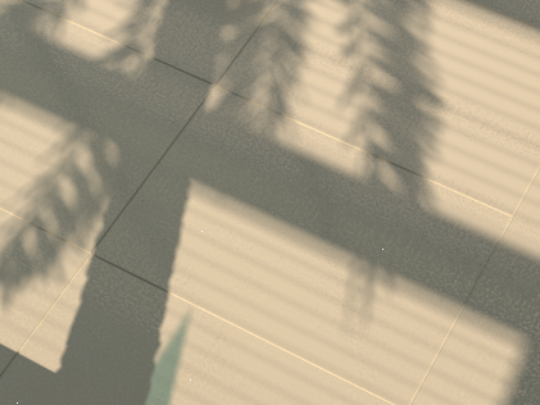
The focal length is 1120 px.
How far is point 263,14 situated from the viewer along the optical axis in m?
4.28

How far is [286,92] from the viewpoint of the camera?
407 cm

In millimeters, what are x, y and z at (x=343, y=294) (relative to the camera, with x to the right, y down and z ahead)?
(233, 295, 3595)

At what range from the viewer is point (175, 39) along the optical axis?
4.19m

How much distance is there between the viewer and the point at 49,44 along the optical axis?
4156 mm

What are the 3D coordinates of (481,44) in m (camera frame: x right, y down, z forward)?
(0.76, -0.56, 4.24)

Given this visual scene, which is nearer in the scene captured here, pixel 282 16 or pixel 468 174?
pixel 468 174

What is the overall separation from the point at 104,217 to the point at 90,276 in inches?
9.2

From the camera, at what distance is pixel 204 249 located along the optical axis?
367cm

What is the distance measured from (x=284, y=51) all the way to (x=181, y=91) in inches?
16.3

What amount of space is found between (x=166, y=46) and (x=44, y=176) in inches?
27.9

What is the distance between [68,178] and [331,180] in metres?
0.89

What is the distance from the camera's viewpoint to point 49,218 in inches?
146

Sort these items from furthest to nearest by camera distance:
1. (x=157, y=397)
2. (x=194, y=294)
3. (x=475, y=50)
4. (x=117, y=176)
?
(x=475, y=50) → (x=117, y=176) → (x=194, y=294) → (x=157, y=397)

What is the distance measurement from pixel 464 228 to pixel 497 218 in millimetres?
118

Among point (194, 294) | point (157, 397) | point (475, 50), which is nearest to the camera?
point (157, 397)

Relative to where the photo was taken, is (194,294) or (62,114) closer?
(194,294)

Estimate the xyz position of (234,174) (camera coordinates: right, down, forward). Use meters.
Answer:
(-0.12, -0.09, 3.85)

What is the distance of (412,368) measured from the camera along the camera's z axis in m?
3.45

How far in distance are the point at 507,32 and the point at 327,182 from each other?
0.96m

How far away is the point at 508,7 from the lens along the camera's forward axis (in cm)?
435

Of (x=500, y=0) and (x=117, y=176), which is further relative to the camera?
(x=500, y=0)

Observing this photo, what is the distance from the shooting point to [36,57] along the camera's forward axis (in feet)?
13.5
